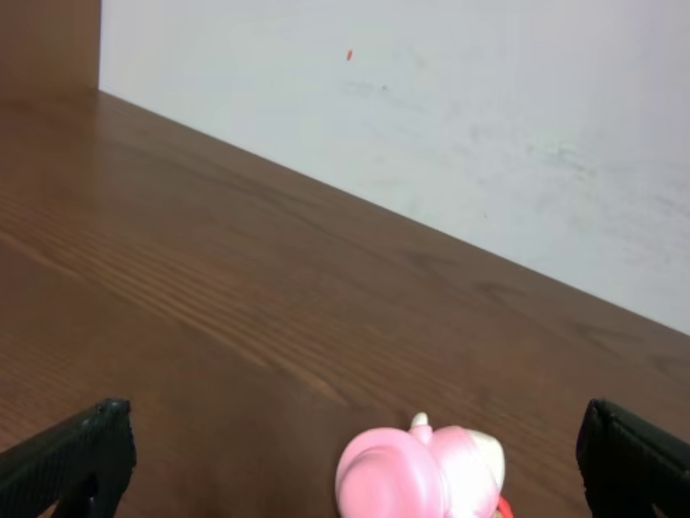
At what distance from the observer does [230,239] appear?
0.47 m

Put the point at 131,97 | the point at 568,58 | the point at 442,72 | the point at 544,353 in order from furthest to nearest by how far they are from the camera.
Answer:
the point at 131,97 → the point at 442,72 → the point at 568,58 → the point at 544,353

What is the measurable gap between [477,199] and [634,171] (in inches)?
7.00

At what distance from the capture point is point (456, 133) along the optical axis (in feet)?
1.88

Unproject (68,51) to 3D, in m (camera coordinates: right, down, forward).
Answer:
(-0.375, -0.282, 0.631)

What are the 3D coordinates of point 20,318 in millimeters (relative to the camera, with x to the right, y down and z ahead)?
(-217, 40, 312)

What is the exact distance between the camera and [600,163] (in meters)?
0.54

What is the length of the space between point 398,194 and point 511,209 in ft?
0.48

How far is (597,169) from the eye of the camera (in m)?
0.54

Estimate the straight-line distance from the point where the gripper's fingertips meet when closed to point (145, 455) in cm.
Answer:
21.2

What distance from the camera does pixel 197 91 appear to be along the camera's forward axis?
658 millimetres

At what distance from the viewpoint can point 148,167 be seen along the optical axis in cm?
54.5

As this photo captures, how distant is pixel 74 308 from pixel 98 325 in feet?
0.08

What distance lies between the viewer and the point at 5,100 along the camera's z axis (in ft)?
1.89

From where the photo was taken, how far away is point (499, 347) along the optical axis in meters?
0.45

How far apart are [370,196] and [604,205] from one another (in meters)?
0.29

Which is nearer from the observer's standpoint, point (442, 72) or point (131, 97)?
point (442, 72)

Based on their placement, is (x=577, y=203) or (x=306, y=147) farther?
(x=306, y=147)

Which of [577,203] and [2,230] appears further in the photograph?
[577,203]

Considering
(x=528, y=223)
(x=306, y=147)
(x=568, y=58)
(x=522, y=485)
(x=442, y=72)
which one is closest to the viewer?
(x=522, y=485)

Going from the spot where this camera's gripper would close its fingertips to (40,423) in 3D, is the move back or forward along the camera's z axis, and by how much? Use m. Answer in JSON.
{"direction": "forward", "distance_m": 0.162}

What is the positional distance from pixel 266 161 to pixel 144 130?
0.17 m

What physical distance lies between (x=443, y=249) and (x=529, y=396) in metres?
0.23

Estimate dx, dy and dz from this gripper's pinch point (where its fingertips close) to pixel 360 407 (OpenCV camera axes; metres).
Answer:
(0.011, 0.073, 0.239)

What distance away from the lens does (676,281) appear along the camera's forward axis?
1.857 feet

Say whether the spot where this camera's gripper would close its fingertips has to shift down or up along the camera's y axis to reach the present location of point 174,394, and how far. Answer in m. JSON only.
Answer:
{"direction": "down", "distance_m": 0.053}

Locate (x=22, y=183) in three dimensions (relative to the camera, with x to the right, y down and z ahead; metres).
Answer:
(-0.308, -0.072, 0.444)
